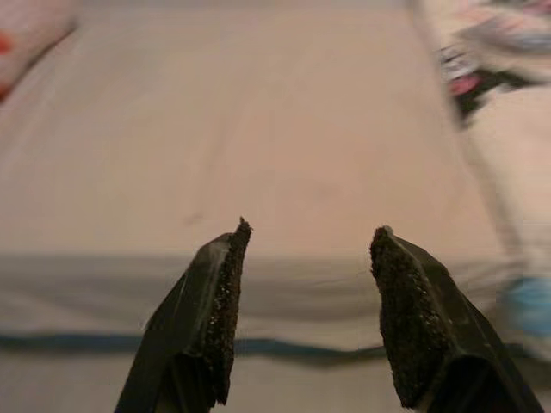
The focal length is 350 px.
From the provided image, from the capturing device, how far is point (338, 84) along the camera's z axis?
2.454ft

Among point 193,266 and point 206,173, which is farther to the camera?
point 206,173

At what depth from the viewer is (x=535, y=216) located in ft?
1.573

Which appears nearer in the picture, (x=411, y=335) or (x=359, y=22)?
(x=411, y=335)

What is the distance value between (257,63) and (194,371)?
80.8 centimetres

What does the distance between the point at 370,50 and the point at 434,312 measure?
850mm

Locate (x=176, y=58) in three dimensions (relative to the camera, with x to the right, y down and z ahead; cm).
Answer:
(-22.8, -33.2, 80.4)

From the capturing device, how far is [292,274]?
0.476 meters

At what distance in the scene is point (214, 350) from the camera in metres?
0.069

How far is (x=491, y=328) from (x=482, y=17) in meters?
1.011

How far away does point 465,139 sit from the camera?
59.1 centimetres

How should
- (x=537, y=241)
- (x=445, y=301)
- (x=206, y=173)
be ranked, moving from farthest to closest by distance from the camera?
(x=206, y=173) → (x=537, y=241) → (x=445, y=301)

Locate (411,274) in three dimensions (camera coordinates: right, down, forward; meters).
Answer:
(0.032, 0.017, 0.082)

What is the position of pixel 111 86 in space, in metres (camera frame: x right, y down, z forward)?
(-0.358, -0.253, 0.758)

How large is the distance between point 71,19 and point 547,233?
44.34 inches

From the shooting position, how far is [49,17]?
86.2 centimetres

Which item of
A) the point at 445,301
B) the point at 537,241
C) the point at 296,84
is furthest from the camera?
the point at 296,84

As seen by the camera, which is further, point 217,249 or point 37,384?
point 37,384

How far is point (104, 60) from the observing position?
0.800 metres

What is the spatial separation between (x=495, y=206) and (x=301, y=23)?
0.645 m

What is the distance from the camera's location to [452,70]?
2.363 feet

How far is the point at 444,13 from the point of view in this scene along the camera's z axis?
0.849 metres
